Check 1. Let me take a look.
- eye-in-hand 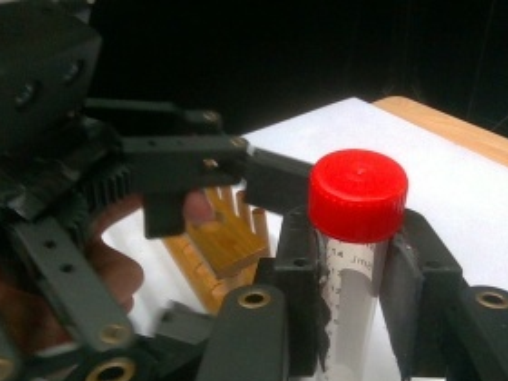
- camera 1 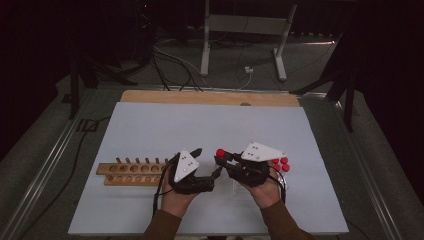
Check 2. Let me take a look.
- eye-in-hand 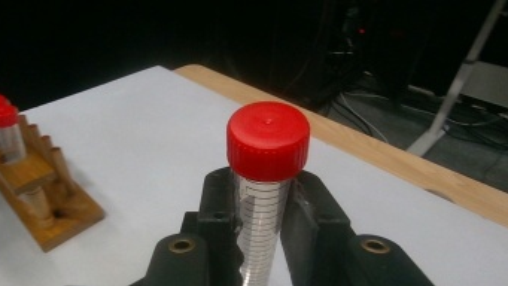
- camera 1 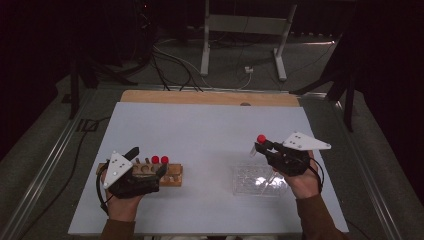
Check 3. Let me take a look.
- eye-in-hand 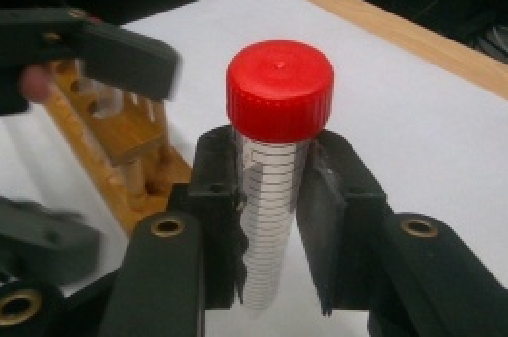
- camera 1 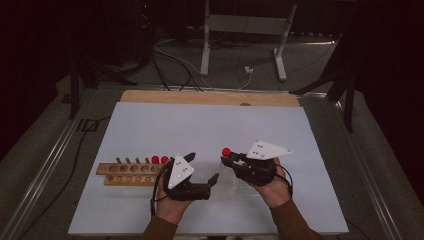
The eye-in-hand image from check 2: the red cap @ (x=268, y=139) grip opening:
1.7 cm
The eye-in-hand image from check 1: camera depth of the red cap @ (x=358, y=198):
6.7 cm
